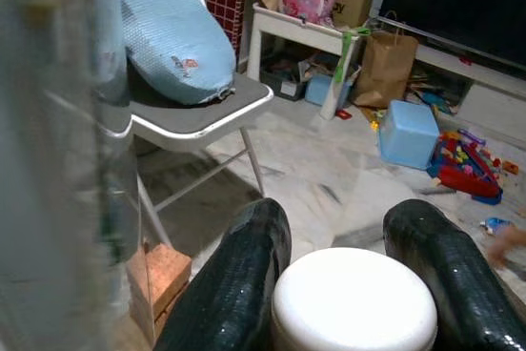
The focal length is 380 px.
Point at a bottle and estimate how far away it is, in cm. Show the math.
Position in the image: (353, 334)
Edges: (271, 334), (434, 341)
Span in pixels = sqrt((434 - 271)^2 + (341 - 334)^2) = 163 px
Real span: about 2.6 cm
Depth = focal length * real span / span in pixels = 380 * 2.6 / 163 = 6.1 cm
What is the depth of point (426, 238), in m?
0.076
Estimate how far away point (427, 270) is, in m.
0.071
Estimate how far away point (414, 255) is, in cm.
7.8
